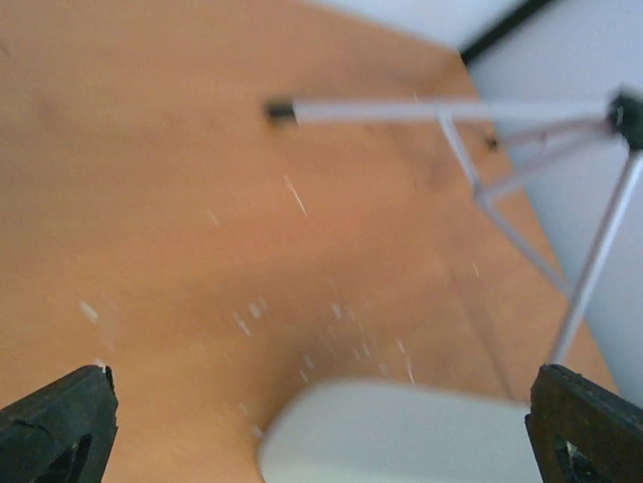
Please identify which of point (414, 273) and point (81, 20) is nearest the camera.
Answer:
Point (81, 20)
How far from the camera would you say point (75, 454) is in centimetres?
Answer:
8.2 cm
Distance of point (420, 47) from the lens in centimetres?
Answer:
70.3 cm
